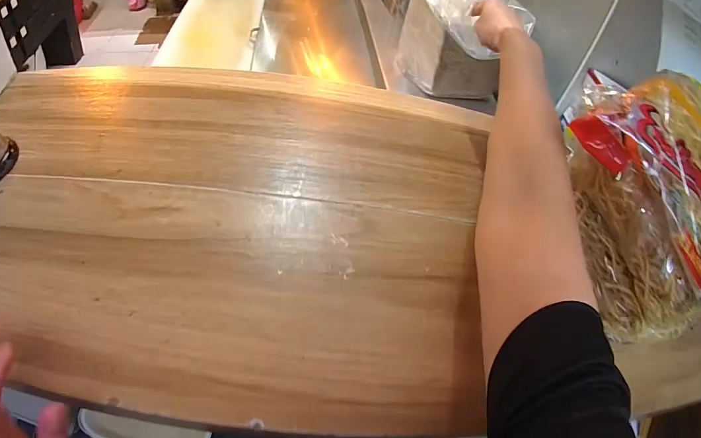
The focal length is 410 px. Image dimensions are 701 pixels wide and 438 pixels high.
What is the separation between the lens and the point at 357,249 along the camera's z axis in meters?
0.34

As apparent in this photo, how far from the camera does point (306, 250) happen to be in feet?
1.09

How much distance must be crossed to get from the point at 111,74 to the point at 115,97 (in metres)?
0.05

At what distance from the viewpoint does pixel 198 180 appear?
0.35m

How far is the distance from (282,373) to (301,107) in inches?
11.61

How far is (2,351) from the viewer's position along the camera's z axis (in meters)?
0.14

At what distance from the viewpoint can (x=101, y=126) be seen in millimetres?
364

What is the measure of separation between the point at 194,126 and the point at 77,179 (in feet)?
0.43

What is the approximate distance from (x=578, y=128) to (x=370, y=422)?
0.866 feet

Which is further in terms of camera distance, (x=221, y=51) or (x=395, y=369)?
(x=221, y=51)

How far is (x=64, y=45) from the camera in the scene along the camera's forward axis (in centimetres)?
207.3

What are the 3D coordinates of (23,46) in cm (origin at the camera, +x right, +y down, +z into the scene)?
(-171.4, -104.9, 156.1)

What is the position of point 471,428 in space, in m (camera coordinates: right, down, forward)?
(0.101, 0.155, 0.275)

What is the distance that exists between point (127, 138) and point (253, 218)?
0.536ft

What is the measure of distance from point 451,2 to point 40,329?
24.85 inches

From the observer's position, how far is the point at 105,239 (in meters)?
0.29

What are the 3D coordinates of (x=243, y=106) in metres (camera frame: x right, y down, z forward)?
(-0.112, -0.125, 0.422)

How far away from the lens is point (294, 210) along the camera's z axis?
13.91 inches

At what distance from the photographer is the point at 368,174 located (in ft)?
1.31
